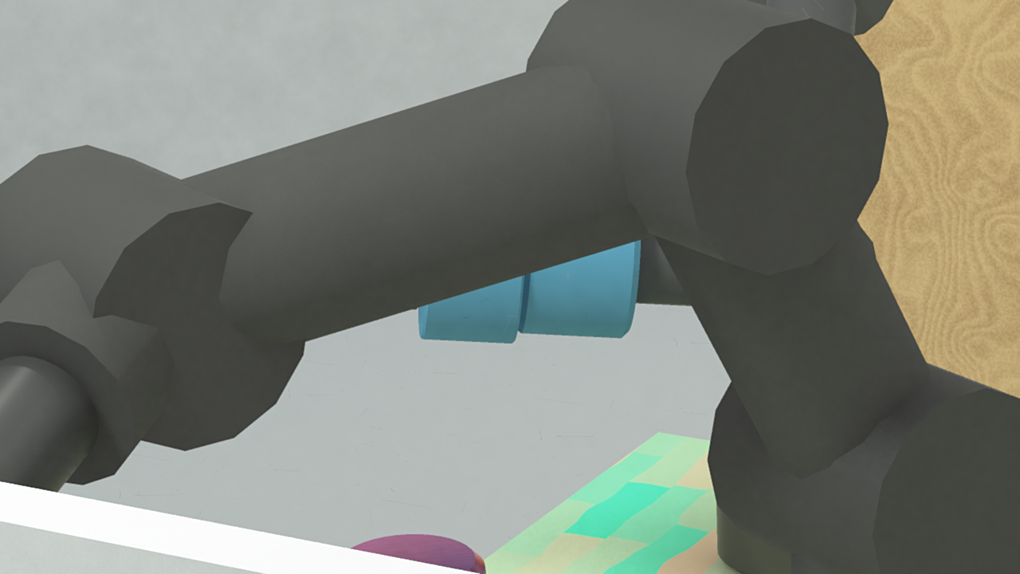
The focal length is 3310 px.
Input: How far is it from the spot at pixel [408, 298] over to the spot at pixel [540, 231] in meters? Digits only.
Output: 0.06
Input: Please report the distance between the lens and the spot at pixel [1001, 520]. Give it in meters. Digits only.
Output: 1.24
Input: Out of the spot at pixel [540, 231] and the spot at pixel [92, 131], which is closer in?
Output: spot at pixel [540, 231]
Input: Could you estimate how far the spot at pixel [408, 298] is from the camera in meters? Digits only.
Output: 1.17
